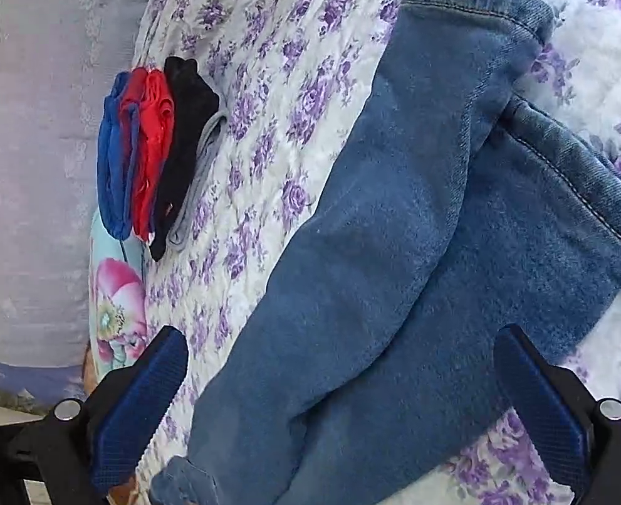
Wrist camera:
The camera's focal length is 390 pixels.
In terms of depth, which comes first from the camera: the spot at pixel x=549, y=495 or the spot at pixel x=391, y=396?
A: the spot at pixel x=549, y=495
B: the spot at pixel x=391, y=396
A
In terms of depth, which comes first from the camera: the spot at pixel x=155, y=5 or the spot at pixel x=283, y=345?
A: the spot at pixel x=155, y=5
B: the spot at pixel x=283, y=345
B
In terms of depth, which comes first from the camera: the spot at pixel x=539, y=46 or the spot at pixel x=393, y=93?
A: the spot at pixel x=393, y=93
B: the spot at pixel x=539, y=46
B
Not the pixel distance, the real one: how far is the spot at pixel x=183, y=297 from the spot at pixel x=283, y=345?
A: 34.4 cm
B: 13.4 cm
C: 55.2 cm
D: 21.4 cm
A
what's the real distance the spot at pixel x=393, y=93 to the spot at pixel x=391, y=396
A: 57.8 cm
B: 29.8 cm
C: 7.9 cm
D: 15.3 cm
D
